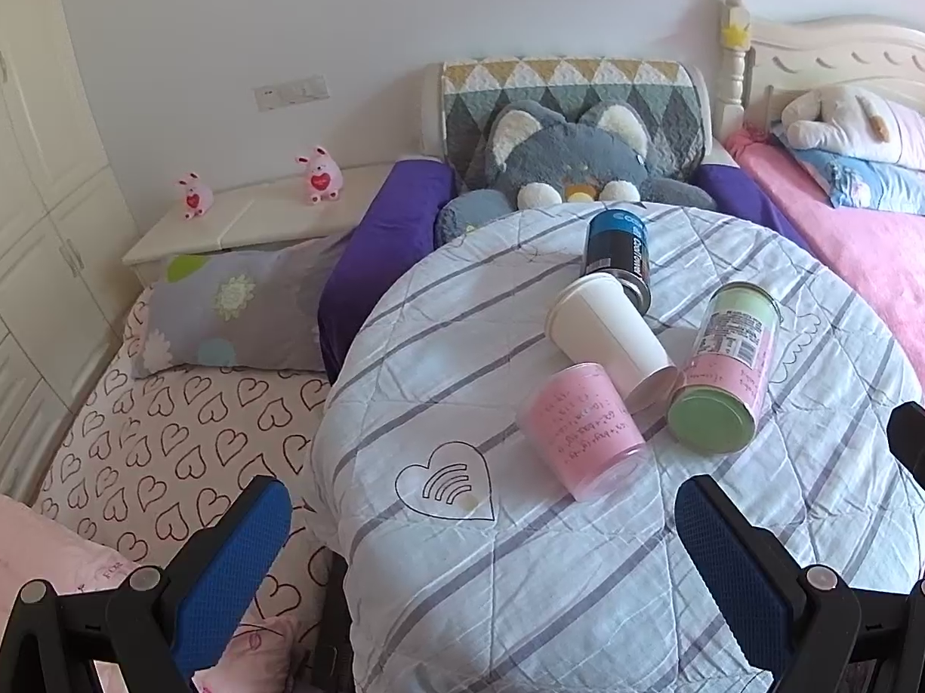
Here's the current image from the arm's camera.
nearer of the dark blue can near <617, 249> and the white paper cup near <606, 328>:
white paper cup
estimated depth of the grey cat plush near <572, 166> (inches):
37.7
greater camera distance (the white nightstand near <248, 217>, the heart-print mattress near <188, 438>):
white nightstand
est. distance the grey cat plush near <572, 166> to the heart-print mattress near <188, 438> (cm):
105.9
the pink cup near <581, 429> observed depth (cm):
26.7
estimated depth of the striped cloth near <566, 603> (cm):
23.7
